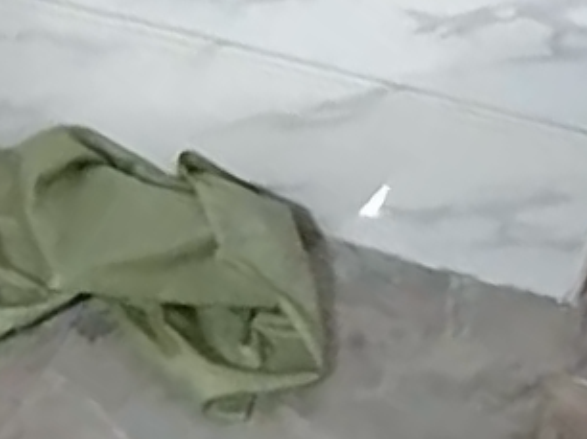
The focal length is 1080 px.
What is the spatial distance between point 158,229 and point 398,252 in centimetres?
47.5

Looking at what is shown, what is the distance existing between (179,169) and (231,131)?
0.140 meters

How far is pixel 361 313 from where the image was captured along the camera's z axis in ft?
6.431

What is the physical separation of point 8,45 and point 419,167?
74.8 cm

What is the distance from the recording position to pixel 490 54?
1.658 m

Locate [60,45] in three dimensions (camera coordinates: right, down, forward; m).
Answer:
(-0.397, -0.296, 1.897)

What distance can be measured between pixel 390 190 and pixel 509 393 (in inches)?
16.52

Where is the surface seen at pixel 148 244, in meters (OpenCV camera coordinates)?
(-0.237, 0.042, 1.789)

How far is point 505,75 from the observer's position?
1678mm

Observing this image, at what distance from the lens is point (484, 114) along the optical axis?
174.6cm

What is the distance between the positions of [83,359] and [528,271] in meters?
0.808

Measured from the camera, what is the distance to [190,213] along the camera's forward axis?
5.970 feet

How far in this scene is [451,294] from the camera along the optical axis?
6.607 feet

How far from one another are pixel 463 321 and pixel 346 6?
2.139 feet

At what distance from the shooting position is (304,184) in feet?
6.421

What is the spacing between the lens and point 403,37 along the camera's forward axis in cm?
168.0

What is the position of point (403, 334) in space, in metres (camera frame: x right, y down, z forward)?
(0.201, 0.210, 1.949)

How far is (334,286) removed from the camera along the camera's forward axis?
6.596 ft
